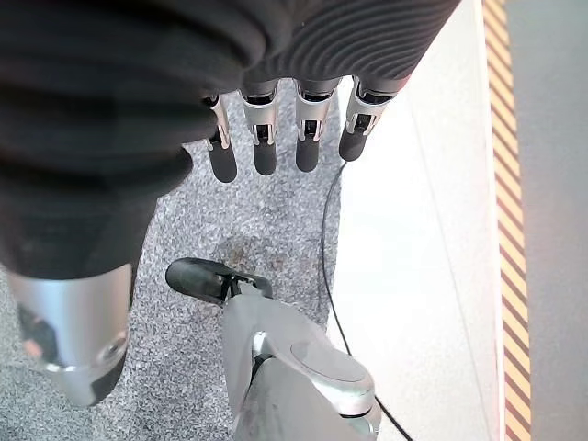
**Compute the depth of pixel x=261, y=96 in camera coordinates. [mm] Just the number.**
126

**Say how far pixel x=541, y=270 is from pixel x=215, y=238. [mm] Just the number.**
810

**In this picture, how far from the camera is pixel x=215, y=238? [mm] Just the number.**
566

